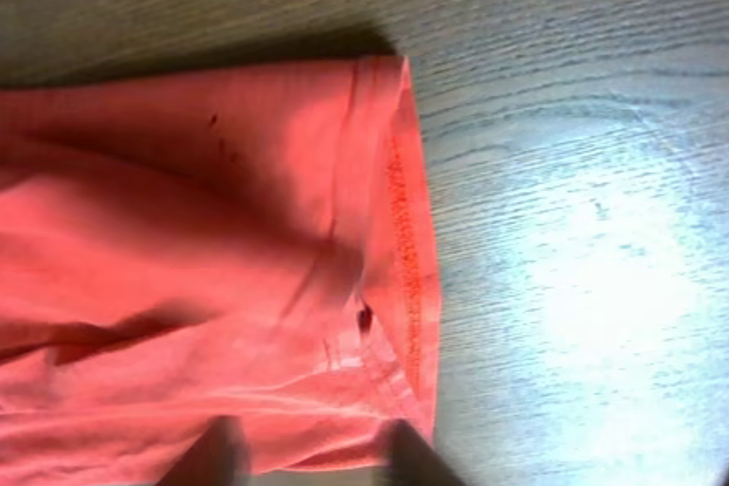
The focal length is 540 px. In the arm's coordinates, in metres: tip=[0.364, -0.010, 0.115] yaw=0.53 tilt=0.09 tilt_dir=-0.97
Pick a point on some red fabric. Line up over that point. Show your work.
Red fabric: at (101, 264)
Where the gripper would land: (308, 192)
Error right in the picture ≈ -0.078 m
Error up in the picture ≈ -0.030 m
Picture right, in the arm's axes = (cos(yaw), sin(yaw)) = (cos(0.53), sin(0.53)) = (0.863, 0.506)
Picture up, in the arm's axes = (-sin(yaw), cos(yaw)) = (-0.506, 0.863)
Move = error right * picture right + error up * picture up = -0.078 * (0.863, 0.506) + (-0.030) * (-0.506, 0.863) = (-0.052, -0.065) m
Goal = tip + move = (0.364, -0.010) + (-0.052, -0.065) = (0.312, -0.075) m
Length of the move = sqrt((-0.052)^2 + (-0.065)^2) = 0.083 m
Lined up already (within 0.02 m)? 0.083 >= 0.02, so no
